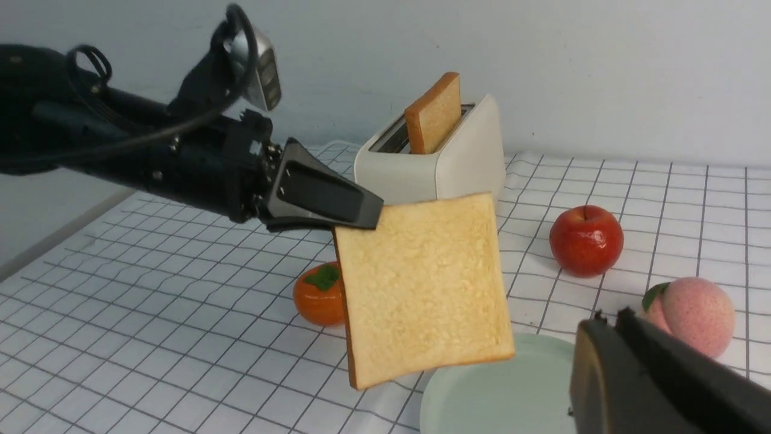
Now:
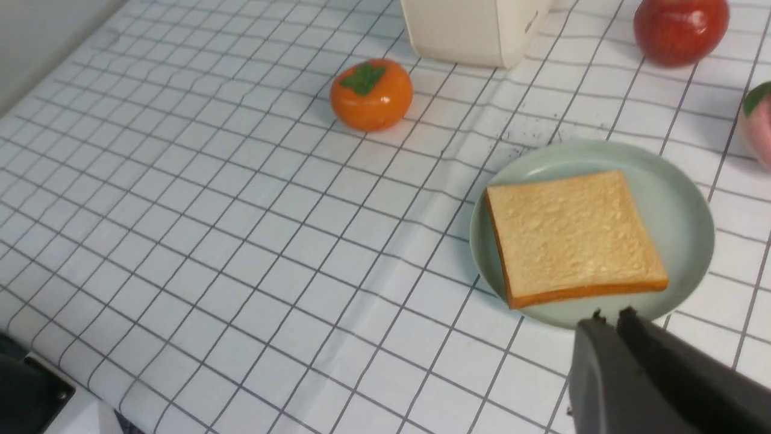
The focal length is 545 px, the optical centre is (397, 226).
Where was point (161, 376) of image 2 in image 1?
out of view
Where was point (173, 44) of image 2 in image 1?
[146, 248]
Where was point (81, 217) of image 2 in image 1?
[25, 408]
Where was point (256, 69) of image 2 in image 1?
[225, 271]
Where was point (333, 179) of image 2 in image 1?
[289, 370]
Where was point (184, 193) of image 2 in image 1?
[137, 384]
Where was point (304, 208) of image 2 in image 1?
[259, 397]
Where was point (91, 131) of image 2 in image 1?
[51, 325]
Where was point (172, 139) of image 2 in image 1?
[133, 333]
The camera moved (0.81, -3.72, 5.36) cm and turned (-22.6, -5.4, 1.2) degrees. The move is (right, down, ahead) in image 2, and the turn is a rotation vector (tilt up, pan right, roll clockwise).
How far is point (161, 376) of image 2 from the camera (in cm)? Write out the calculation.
Match in image 1: out of view, so can't triangulate
Estimated depth ≈ 49.1 cm
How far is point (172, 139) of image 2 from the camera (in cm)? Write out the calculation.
Match in image 1: (133, 333)
Lens distortion: small
Corrected for the turn = (133, 333) rotated by (22.6, 5.4, -1.2) degrees = (194, 120)
Parallax in x = 194 - 172 = 22 px
Pixels from centre = 194 - 397 = -203 px
Depth = (focal length × move right - pixels from centre × move ahead) / parallax = (545 × 0.81 - (-203) × 5.36) / 22 = (441.45 - (-1088.08)) / 22 = 1529.53 / 22 = 69.5 cm
